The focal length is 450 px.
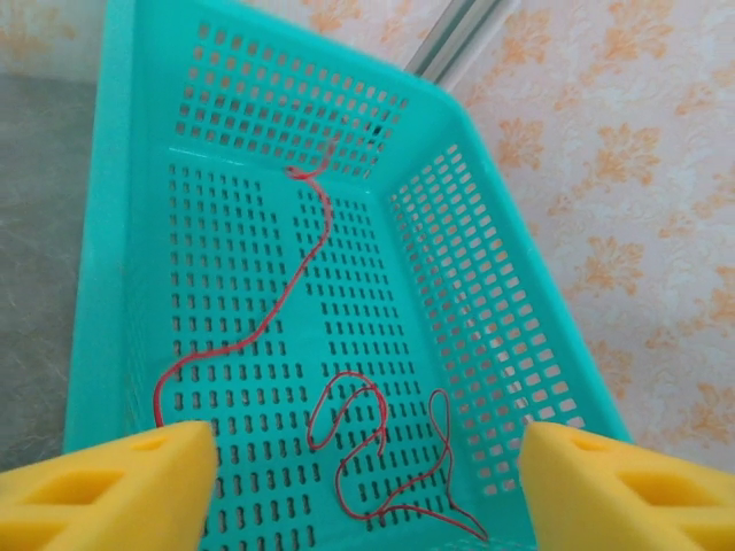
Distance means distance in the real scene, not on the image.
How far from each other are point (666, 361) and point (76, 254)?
0.436m

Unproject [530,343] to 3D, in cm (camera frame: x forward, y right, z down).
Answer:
(28.7, 10.7, 4.3)

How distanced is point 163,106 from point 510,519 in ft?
1.108

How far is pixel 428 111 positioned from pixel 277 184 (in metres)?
0.137

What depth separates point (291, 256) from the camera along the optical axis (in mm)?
328

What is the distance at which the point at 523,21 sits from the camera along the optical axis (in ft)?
1.343

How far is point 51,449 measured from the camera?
0.200 m

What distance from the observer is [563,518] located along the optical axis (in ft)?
0.251

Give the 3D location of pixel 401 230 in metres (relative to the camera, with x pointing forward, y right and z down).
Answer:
(0.389, 0.034, -0.040)

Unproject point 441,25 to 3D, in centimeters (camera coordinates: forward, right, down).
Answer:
(43.8, 7.8, -24.5)

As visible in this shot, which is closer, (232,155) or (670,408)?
(232,155)

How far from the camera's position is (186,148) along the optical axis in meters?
0.325

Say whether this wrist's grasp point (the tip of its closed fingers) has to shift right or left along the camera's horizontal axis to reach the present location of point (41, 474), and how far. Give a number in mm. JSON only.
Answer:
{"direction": "left", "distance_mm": 51}

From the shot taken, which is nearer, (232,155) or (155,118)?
(155,118)

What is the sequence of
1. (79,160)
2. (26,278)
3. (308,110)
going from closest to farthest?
(26,278)
(79,160)
(308,110)

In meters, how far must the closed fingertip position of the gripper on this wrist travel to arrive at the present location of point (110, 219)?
0.124

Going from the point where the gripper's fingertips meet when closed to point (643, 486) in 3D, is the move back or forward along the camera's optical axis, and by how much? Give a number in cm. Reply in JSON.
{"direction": "back", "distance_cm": 2.2}

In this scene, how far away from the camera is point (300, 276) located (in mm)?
322

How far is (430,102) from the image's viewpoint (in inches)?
14.37

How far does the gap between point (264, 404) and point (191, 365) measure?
0.046 meters

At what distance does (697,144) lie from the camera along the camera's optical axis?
331 mm

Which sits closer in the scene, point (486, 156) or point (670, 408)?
point (486, 156)

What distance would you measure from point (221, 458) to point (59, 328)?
0.106 m

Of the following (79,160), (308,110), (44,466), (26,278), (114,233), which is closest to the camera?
(44,466)

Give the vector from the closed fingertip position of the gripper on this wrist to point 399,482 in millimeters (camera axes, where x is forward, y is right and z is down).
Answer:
(184, 22, 92)

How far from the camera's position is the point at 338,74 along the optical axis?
32.8 cm

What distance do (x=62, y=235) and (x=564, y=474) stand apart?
0.281m
